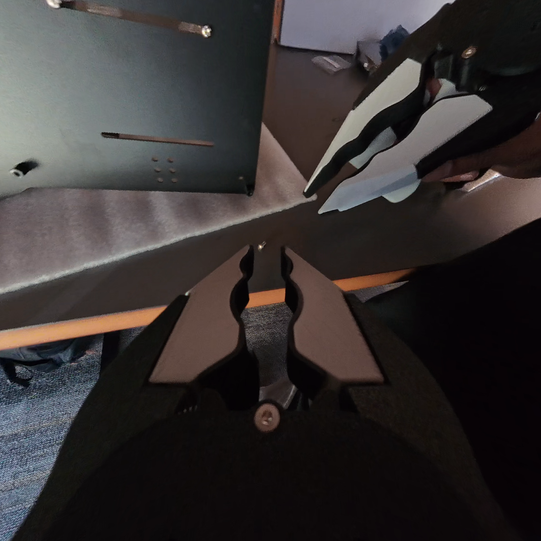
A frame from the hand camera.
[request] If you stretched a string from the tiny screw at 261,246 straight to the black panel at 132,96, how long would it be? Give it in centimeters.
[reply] 11.8 cm
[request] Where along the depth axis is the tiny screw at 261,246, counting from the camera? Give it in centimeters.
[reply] 17.3 cm
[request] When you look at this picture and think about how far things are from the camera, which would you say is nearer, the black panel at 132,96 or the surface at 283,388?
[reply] The black panel at 132,96
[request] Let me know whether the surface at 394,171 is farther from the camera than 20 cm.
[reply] No
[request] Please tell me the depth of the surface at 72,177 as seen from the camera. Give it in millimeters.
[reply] 157 mm
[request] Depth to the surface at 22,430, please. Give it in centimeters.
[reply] 93.9 cm
